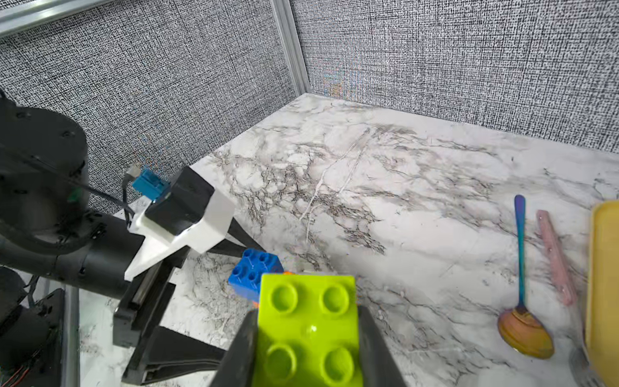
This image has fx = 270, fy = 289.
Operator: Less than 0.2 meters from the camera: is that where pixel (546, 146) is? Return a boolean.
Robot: false
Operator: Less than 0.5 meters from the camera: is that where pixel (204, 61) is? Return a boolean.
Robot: false
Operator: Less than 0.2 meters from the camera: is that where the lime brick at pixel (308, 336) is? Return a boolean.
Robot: true
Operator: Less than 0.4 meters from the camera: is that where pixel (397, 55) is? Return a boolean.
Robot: false
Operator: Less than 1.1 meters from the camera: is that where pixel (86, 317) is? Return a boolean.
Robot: true
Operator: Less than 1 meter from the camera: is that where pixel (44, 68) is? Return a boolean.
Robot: true
